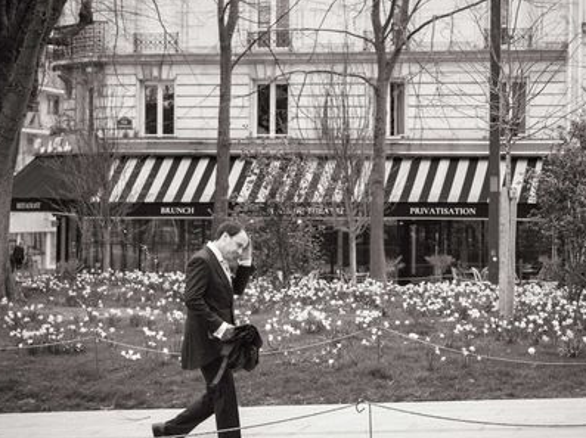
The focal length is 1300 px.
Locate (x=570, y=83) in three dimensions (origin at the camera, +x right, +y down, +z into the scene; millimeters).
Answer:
(8460, -4139, 39337)

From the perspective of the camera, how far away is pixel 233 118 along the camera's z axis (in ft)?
137

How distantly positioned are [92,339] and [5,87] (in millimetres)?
5556

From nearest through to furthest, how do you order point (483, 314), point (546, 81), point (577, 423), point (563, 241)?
point (577, 423), point (483, 314), point (563, 241), point (546, 81)

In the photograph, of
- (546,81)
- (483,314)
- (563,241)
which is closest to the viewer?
(483,314)

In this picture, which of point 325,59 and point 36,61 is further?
point 325,59

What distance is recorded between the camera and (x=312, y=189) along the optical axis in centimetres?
3179

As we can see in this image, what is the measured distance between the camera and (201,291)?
9.92 m

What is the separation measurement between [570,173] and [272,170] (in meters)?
9.26

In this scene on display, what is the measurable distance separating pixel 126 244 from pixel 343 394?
27313mm

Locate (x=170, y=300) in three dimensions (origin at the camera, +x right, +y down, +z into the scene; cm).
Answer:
(-196, 130, 2083)

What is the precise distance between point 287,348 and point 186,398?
1.92 meters

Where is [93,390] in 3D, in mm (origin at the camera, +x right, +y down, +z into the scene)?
(-2270, 1951, 14824)

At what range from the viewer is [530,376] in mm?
14564

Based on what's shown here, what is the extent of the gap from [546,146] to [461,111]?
9.62 feet

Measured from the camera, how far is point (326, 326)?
16.8 m

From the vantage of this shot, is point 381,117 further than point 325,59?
No

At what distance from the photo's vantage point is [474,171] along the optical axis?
39.3 m

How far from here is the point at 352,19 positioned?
4075 centimetres

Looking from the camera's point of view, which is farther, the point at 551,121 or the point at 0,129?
the point at 551,121

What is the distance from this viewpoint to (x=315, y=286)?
22.1 m

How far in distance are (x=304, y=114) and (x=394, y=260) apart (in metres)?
5.40

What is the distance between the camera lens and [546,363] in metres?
15.0
